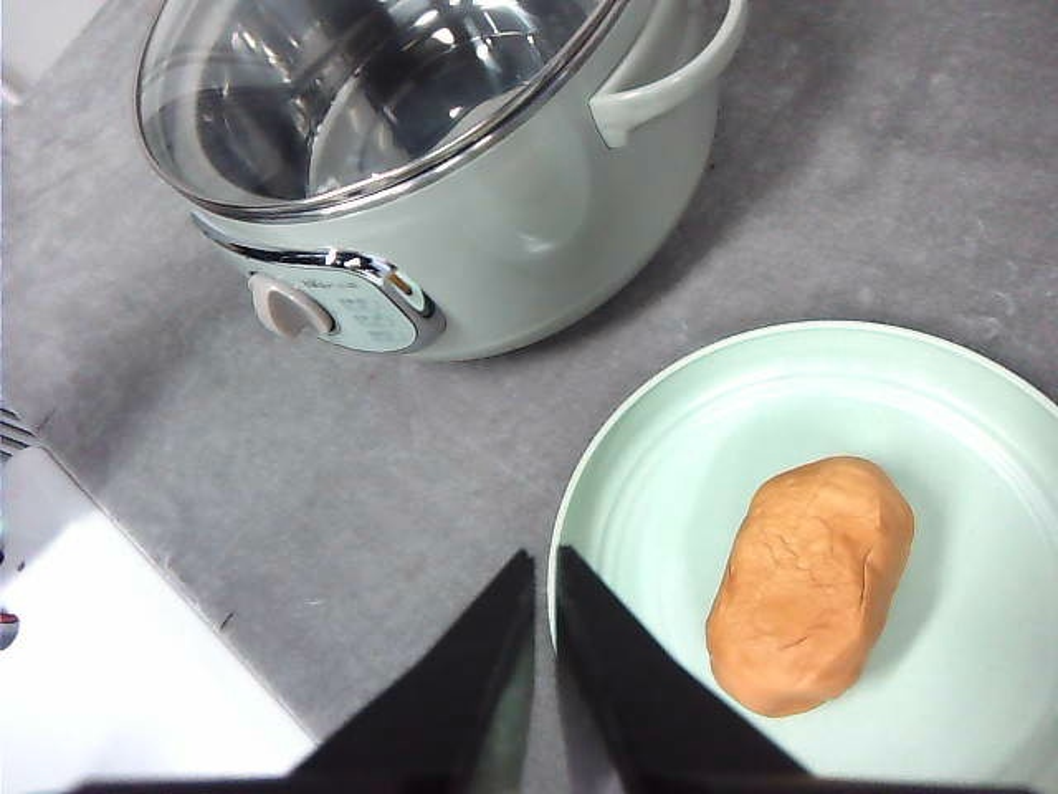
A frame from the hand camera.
(1) What's the span of the potato at (795,624) along its longest direction? (Unit: centimetres) Return JSON.
Solution: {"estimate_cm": 8.9}
(2) Can you measure the green plate at (953,702) to the potato at (795,624)? (Unit: centimetres) Return JSON.
Solution: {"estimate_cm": 7.2}
